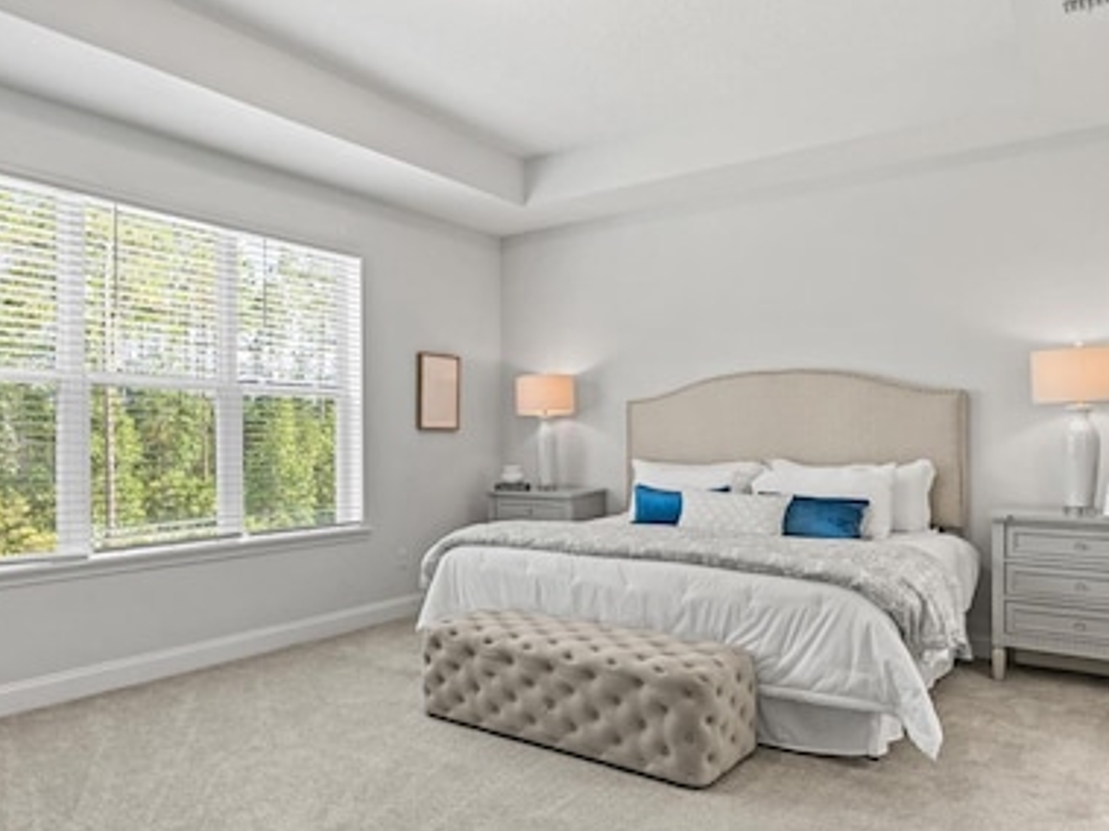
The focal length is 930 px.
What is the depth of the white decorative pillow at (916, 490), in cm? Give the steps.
Edges: (915, 459), (915, 532)
Physical size ≈ 36.6 cm
Size in pixels = 532 - 459 = 73 px
Distance = focal length × physical size / size in pixels = 930 × 36.6 / 73 = 466.3 cm
